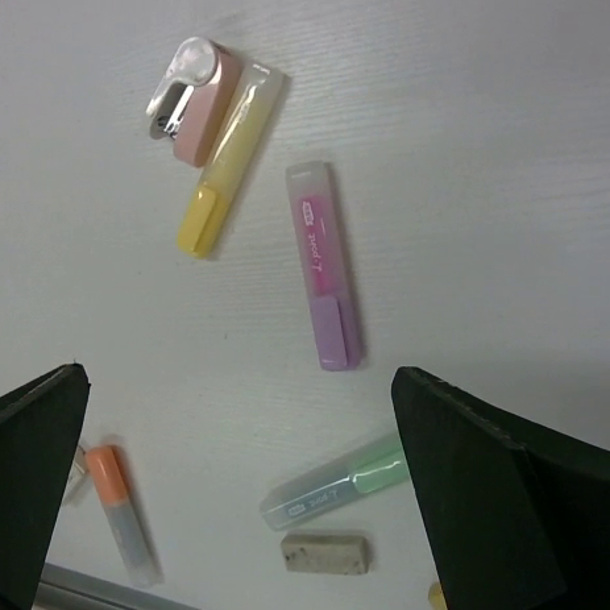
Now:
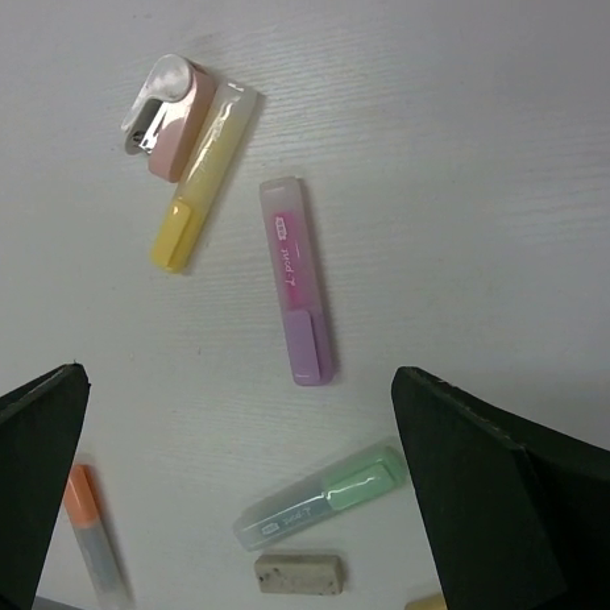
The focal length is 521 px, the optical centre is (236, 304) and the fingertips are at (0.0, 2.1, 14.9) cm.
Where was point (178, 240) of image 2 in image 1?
[204, 225]
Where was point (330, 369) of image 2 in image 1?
[357, 354]
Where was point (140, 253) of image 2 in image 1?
[165, 238]
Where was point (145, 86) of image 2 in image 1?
[170, 69]
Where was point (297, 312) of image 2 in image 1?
[324, 298]
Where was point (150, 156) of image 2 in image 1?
[175, 140]
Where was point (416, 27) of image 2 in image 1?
[451, 3]
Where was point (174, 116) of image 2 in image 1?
[199, 100]
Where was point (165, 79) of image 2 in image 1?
[190, 63]
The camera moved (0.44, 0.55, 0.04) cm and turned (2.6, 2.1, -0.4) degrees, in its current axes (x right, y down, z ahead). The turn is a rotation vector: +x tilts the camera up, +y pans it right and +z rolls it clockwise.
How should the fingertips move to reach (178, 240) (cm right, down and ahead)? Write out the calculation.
Same point in image 1: (204, 225)
Lens distortion: small
Corrected for the turn = (204, 225) rotated by (-2.6, -2.1, 0.4) degrees = (185, 249)
Parallax in y = 249 - 240 = 9 px, too small to triangulate
Depth ≈ 30.7 cm
Right of the camera = (x - centre x) * depth / focal length = (178 - 236) * 30.7 / 521 = -3.4 cm
Down from the camera = (y - centre y) * depth / focal length = (240 - 304) * 30.7 / 521 = -3.8 cm
Offset = (right, down, depth) - fingertips = (-3.4, -3.8, 30.7) - (0.0, 2.1, 14.9) = (-3.4, -5.9, 15.8) cm
Between the fingers? no
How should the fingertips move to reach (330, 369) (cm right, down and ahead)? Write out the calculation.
Same point in image 1: (357, 354)
Lens distortion: small
Corrected for the turn = (357, 354) rotated by (-2.6, -2.1, 0.4) degrees = (337, 378)
Parallax in y = 378 - 369 = 9 px, too small to triangulate
Depth ≈ 29.1 cm
Right of the camera = (x - centre x) * depth / focal length = (330 - 236) * 29.1 / 521 = 5.3 cm
Down from the camera = (y - centre y) * depth / focal length = (369 - 304) * 29.1 / 521 = 3.6 cm
Offset = (right, down, depth) - fingertips = (5.3, 3.6, 29.1) - (0.0, 2.1, 14.9) = (5.3, 1.5, 14.2) cm
Between the fingers? no
